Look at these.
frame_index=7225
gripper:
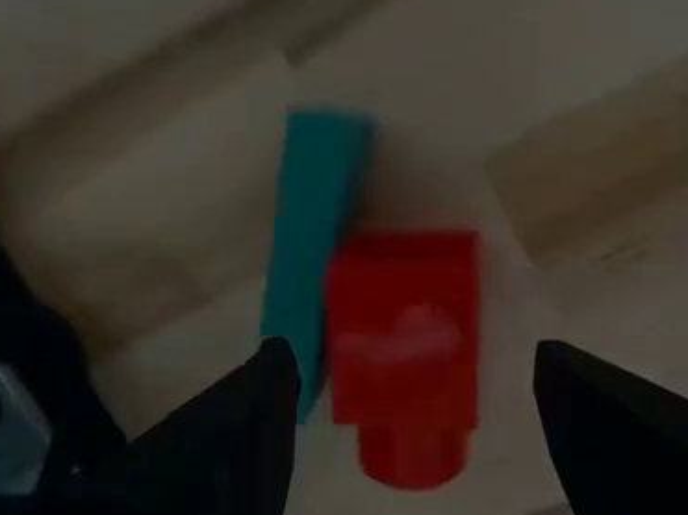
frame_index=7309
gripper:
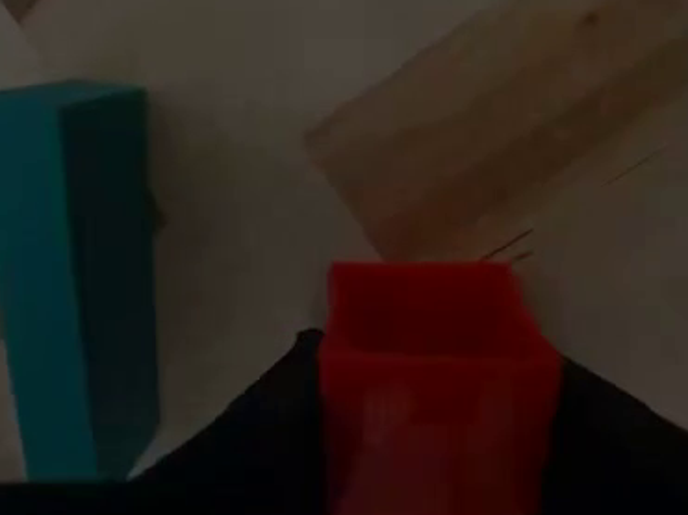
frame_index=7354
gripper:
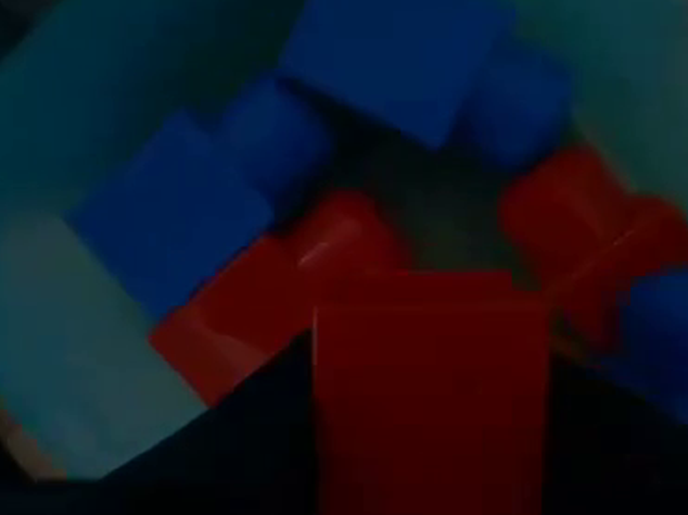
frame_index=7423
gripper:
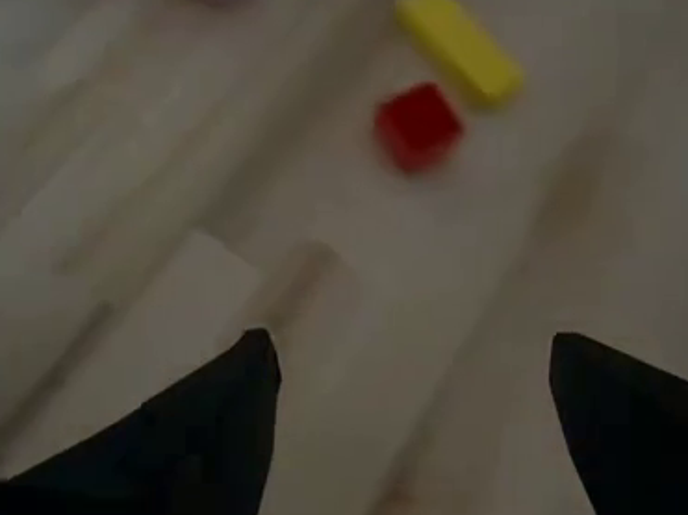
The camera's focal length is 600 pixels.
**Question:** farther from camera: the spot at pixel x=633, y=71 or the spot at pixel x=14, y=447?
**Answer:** The spot at pixel x=633, y=71, it's more distant.

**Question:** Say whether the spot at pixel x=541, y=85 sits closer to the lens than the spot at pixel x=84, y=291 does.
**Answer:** no

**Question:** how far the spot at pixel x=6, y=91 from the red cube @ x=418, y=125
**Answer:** About 8 in apart.

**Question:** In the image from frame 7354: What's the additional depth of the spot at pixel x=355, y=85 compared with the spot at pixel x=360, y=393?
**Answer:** It's 2 in farther away.

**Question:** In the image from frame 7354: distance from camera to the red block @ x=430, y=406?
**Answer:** 3 in from the camera.

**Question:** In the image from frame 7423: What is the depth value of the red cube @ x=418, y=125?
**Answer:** Close to 11 in.

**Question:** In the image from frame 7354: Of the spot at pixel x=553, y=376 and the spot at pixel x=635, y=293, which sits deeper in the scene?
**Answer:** The spot at pixel x=635, y=293, I'd say.

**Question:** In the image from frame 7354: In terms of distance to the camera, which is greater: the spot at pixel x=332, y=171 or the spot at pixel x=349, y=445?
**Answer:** The spot at pixel x=332, y=171 is the more distant one.

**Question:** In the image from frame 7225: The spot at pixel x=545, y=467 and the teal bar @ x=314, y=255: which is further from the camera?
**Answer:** The spot at pixel x=545, y=467 is further away.

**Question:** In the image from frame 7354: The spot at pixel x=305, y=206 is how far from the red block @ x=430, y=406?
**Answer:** ~3 in

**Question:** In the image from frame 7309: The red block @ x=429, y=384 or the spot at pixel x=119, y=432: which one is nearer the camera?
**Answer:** The red block @ x=429, y=384 is nearer.

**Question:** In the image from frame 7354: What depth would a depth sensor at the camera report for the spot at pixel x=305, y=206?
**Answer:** The depth is 6 in.

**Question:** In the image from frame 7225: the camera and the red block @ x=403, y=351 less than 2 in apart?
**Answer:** no

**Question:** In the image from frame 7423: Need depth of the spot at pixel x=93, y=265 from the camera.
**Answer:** It's roughly 11 in from the lens.

